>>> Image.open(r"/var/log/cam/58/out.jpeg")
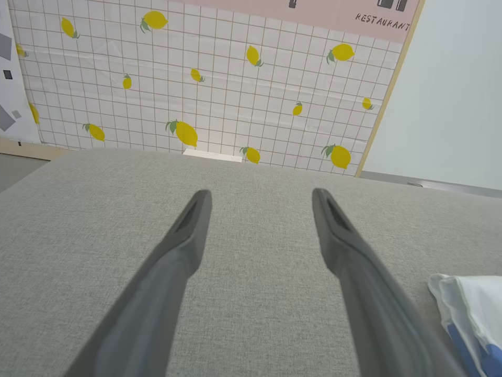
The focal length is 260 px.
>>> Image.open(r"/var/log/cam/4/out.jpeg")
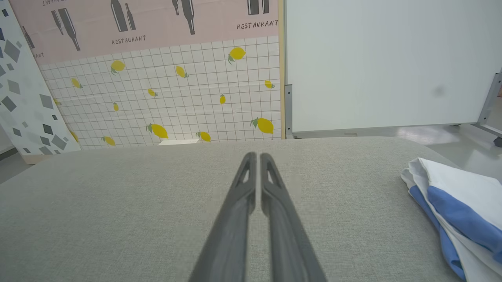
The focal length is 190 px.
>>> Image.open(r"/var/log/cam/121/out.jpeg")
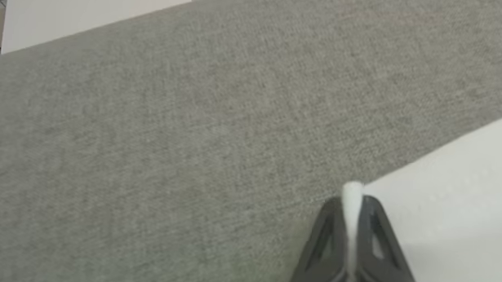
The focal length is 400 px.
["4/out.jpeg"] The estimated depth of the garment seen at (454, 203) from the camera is 22.0 cm.
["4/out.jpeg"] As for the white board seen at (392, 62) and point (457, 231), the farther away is the white board seen at (392, 62).
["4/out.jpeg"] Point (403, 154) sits 40.0 cm from the camera.
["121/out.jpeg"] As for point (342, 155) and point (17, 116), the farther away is point (17, 116).
